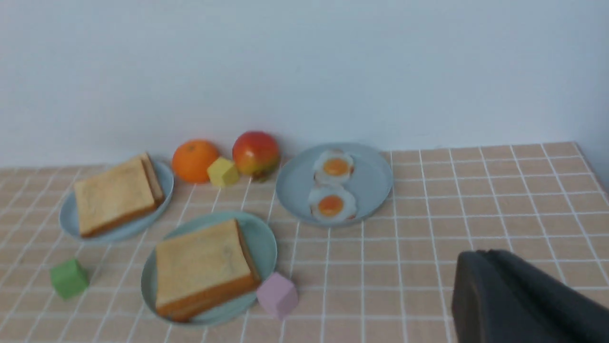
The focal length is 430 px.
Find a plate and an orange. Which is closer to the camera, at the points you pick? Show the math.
Plate: at (257, 231), depth ≈ 63.7 cm
Orange: at (195, 155), depth ≈ 72.4 cm
Compare the depths: 63.7 < 72.4
Closer: plate
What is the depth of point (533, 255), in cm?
55.4
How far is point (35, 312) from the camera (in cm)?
59.5
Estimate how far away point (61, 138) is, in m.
0.806
